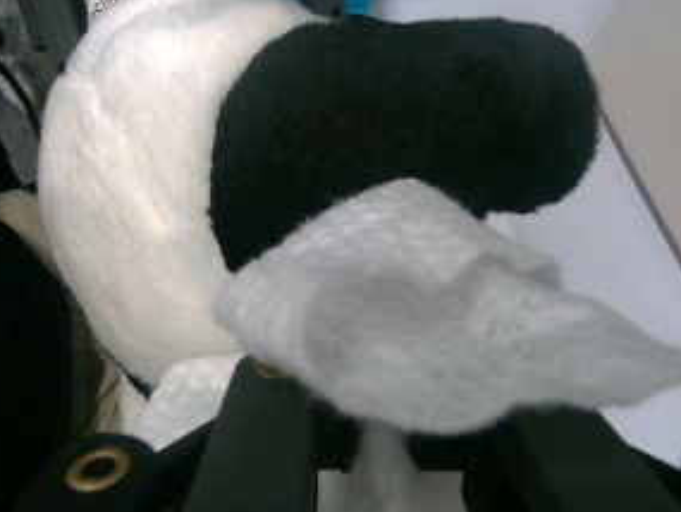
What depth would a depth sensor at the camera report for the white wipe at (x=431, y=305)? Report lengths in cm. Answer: 7.9
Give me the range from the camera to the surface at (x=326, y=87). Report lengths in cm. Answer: 10.6
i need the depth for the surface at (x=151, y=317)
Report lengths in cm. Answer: 12.2
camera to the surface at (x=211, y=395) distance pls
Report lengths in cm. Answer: 9.5
